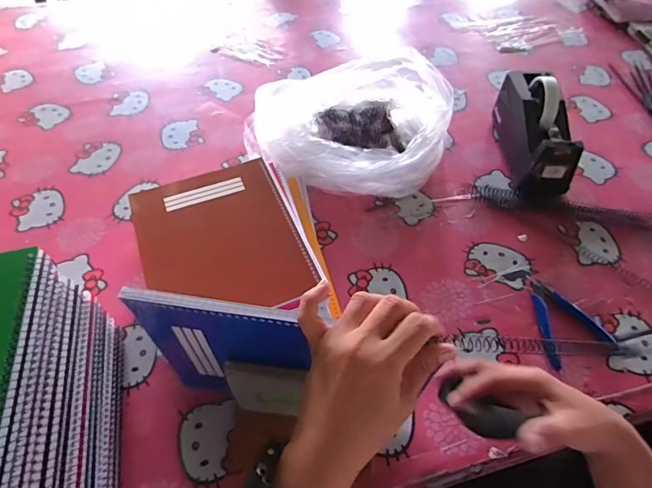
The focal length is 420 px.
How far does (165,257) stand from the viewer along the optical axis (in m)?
0.543

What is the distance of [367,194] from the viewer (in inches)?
25.85

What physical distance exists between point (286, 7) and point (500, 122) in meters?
0.635

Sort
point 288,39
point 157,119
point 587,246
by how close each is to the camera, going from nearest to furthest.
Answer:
1. point 587,246
2. point 157,119
3. point 288,39

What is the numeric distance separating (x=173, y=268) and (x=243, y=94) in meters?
0.430

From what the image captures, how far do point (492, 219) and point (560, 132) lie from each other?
162 mm

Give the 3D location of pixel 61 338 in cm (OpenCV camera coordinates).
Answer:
(-23.5, 8.4, 37.5)

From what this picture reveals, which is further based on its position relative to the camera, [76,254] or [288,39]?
[288,39]

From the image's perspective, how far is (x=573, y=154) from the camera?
601mm

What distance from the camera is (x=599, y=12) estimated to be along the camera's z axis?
3.299ft

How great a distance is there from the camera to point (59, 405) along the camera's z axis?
0.349m

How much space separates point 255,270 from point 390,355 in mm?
313

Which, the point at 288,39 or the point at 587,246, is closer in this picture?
the point at 587,246

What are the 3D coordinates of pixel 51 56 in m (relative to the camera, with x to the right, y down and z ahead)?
(-0.586, -0.401, 0.901)

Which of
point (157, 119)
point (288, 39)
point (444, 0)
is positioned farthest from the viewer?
point (444, 0)

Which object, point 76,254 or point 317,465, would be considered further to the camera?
point 76,254

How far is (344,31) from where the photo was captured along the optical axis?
38.61 inches

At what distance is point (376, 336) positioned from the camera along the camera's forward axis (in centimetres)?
27.1

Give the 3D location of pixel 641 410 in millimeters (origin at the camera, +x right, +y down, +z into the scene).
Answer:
(358, 189, 478)

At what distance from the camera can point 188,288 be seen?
0.524 metres

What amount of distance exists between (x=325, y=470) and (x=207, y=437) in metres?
0.231

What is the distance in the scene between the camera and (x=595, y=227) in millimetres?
615

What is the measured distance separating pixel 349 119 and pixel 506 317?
1.402 feet
